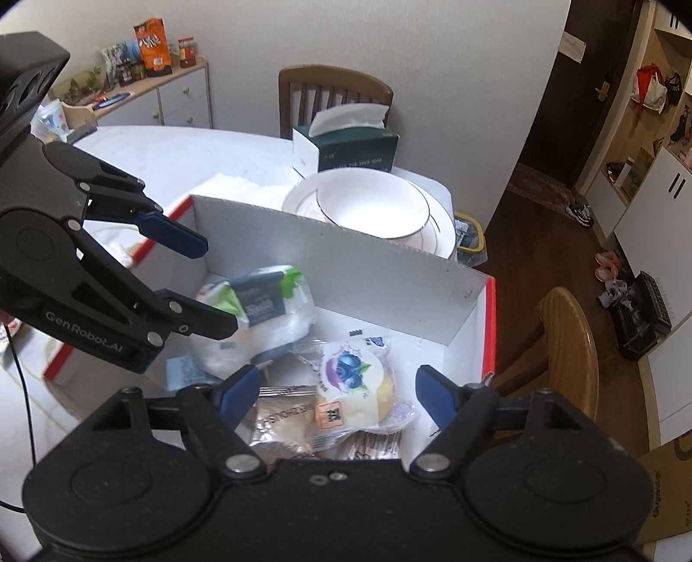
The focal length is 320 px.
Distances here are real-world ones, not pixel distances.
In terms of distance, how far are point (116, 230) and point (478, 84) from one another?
3.630ft

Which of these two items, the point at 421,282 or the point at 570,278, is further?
the point at 570,278

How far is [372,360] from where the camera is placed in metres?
0.232

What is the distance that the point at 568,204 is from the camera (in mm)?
2071

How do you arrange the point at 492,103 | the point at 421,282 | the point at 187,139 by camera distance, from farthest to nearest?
1. the point at 492,103
2. the point at 187,139
3. the point at 421,282

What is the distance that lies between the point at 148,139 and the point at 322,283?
0.590m

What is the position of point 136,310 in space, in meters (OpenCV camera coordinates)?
(-0.084, 0.006, 0.116)

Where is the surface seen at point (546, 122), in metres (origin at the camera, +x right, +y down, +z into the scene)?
(1.691, -1.413, 1.947)

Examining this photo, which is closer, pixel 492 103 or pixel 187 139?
pixel 187 139

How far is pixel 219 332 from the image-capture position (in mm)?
167

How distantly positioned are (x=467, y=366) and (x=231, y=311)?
0.592 feet

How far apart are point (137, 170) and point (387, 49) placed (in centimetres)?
88.1

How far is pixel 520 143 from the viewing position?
943mm

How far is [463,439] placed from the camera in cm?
6.2

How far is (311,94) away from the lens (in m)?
1.040

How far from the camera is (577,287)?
1.511 meters

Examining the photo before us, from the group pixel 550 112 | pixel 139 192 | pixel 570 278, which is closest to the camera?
pixel 139 192

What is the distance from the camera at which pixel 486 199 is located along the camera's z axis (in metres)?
1.167

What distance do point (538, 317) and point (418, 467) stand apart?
0.461 meters

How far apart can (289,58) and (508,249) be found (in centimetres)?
145.4

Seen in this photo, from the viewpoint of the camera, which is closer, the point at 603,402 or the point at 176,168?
the point at 176,168

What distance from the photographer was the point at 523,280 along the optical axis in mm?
1479

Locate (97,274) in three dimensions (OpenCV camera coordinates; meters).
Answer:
(-0.101, -0.009, 0.107)
